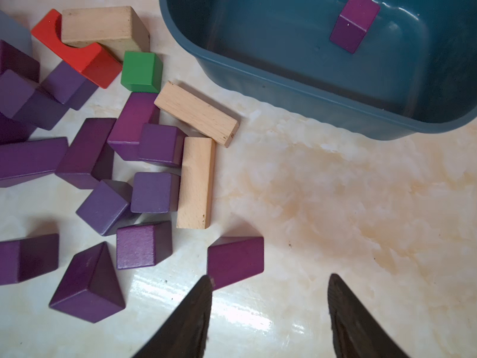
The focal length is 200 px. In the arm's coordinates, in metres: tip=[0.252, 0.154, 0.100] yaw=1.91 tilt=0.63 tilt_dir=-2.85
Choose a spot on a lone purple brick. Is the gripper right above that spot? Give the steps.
Lone purple brick: pixel (235, 261)
Spot straight below the gripper: (265, 250)
Gap right in the image ~ -0.024 m
Gap up in the image ~ -0.005 m
Image right, in the arm's axes = (cos(yaw), sin(yaw)) = (cos(1.91), sin(1.91)) = (-0.333, 0.943)
Image up, in the arm's axes = (-sin(yaw), cos(yaw)) = (-0.943, -0.333)
Move = gap right * image right + gap up * image up = -0.024 * (-0.333, 0.943) + (-0.005) * (-0.943, -0.333) = (0.013, -0.021) m
Goal = tip + move = (0.252, 0.154) + (0.013, -0.021) = (0.265, 0.133) m
Length of the move = sqrt(0.013**2 + (-0.021)**2) = 0.025 m
Lined up (within 0.02 m)? 0.025 >= 0.02, so no
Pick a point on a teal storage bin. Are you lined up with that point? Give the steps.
Teal storage bin: pixel (289, 90)
Spot straight below the gripper: (265, 250)
Gap right in the image ~ 0.014 m
Gap up in the image ~ 0.109 m
Image right, in the arm's axes = (cos(yaw), sin(yaw)) = (cos(1.91), sin(1.91)) = (-0.333, 0.943)
Image up, in the arm's axes = (-sin(yaw), cos(yaw)) = (-0.943, -0.333)
Move = gap right * image right + gap up * image up = 0.014 * (-0.333, 0.943) + 0.109 * (-0.943, -0.333) = (-0.107, -0.023) m
Goal = tip + move = (0.252, 0.154) + (-0.107, -0.023) = (0.145, 0.131) m
Length of the move = sqrt((-0.107)**2 + (-0.023)**2) = 0.109 m
Lined up (within 0.02 m)? 0.109 >= 0.02, so no
